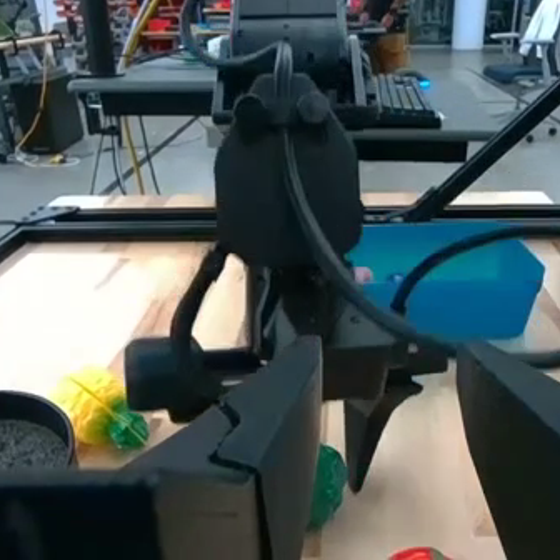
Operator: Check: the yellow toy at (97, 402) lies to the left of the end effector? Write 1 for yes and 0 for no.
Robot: 1
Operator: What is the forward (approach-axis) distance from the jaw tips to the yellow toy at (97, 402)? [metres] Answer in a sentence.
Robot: The fingertips would draw even with the yellow toy at (97, 402) after a forward move of 0.262 m.
